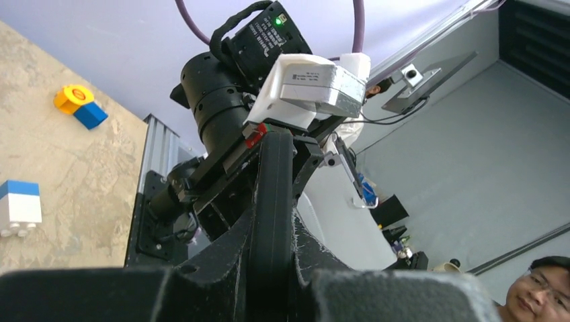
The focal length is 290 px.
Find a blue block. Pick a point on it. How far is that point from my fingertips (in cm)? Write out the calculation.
Where the fingertips would meet: pixel (273, 210), depth ≈ 14.8 cm
Blue block: pixel (89, 114), depth ≈ 53.7 cm
Forward = object depth − fingertip depth = 53.7 − 14.8 = 38.9 cm
Right of the fingertips ≈ -36.8 cm
Down from the fingertips ≈ -11.7 cm
Straight-line distance = √(forward² + right² + down²) = √(38.9² + (-36.8)² + (-11.7)²) = 54.8 cm
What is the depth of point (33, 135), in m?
0.443
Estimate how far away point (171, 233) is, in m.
0.558
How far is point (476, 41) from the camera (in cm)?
262.8
